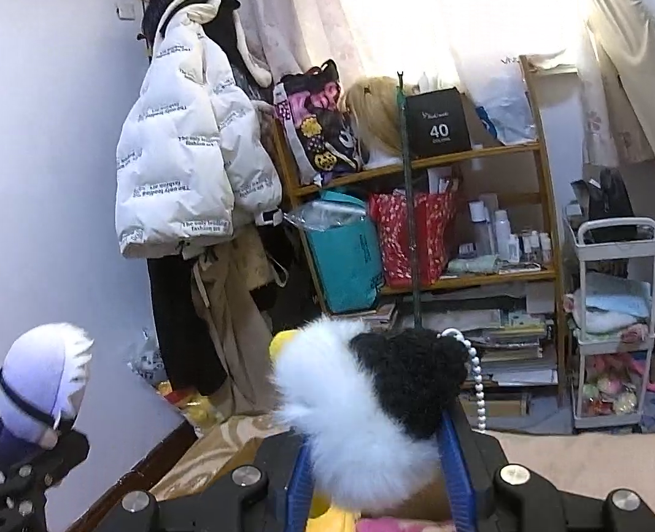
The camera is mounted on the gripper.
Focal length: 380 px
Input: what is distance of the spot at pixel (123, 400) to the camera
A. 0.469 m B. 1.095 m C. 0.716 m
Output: B. 1.095 m
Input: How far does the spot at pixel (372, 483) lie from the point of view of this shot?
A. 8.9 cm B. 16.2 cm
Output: A. 8.9 cm
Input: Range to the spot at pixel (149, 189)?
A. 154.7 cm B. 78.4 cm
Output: B. 78.4 cm
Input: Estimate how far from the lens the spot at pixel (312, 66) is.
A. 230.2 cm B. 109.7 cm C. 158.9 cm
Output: B. 109.7 cm
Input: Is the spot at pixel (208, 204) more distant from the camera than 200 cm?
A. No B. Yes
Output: A. No
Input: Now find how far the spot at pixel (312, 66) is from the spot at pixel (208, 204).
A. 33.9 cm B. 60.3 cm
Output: B. 60.3 cm
